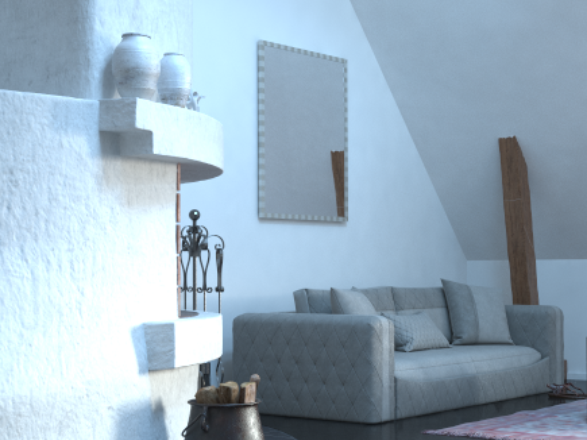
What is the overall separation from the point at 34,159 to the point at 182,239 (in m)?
2.42

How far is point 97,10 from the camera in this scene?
5.11m

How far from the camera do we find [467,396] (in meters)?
7.52

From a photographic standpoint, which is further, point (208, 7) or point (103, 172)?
point (208, 7)

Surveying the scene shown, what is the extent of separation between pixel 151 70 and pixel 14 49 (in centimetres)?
72

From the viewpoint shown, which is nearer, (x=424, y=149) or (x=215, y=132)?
(x=215, y=132)

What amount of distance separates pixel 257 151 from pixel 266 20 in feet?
2.95

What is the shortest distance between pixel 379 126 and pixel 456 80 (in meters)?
0.69

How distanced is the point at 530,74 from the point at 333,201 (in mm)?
1665

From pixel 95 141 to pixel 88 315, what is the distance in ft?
2.39

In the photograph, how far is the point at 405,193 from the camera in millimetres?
9355

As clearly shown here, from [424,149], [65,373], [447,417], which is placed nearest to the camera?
[65,373]

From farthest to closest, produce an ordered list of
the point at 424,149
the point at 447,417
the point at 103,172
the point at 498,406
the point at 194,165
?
the point at 424,149, the point at 498,406, the point at 447,417, the point at 194,165, the point at 103,172

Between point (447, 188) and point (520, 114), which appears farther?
point (447, 188)

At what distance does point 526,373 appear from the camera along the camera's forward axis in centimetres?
814

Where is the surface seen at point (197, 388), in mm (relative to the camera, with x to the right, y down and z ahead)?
(-470, 826, 5881)

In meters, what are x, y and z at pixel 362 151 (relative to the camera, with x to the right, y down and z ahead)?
(0.51, -0.51, 8.92)

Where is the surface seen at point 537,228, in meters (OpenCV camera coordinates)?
(1.93, 0.07, 9.41)

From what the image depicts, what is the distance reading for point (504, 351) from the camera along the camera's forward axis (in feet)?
26.5

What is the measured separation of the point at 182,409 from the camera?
5.54m

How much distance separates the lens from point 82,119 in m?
5.00

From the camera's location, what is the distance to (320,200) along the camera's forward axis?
27.7ft

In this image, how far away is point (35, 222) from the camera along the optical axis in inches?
190
